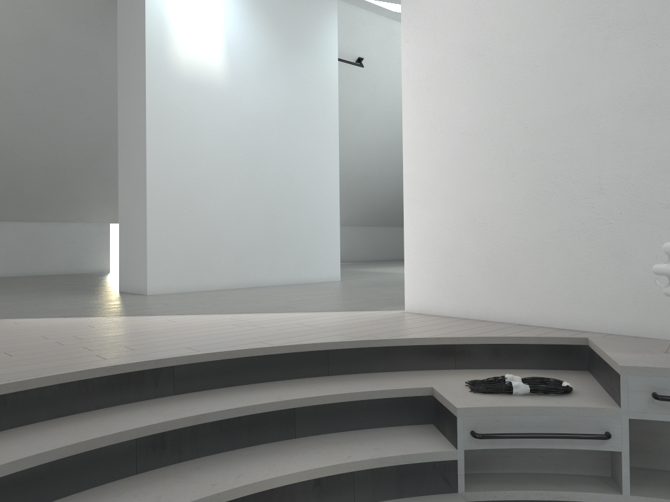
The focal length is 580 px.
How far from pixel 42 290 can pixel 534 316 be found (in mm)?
5467

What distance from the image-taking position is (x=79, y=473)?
2014 millimetres

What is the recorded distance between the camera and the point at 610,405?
7.82ft

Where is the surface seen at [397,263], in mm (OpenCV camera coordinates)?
(1464, 691, 13592)

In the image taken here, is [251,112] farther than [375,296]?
Yes

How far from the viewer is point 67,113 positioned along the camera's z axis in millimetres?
8280

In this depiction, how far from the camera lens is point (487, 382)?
2723mm

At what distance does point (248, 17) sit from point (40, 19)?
256cm

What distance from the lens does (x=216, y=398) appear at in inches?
101

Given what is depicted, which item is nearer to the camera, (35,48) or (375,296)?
(375,296)

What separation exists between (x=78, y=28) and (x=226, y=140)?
267cm

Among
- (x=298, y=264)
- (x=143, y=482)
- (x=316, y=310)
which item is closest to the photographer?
(x=143, y=482)

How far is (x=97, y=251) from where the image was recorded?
10.5m

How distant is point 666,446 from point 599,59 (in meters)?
1.99

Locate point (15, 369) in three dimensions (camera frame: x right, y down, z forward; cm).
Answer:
(-132, 56, 240)

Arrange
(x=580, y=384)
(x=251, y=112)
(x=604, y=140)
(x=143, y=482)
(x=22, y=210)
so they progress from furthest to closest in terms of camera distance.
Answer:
(x=22, y=210) → (x=251, y=112) → (x=604, y=140) → (x=580, y=384) → (x=143, y=482)

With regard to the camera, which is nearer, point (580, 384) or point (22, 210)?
point (580, 384)

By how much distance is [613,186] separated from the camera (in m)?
3.12

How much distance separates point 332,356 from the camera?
2.97 metres

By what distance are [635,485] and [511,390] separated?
61 cm

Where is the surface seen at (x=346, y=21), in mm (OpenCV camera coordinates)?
(180, -3334, 9095)

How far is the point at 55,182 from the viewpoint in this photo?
928 cm

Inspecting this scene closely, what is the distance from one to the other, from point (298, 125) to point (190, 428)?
5.32 metres
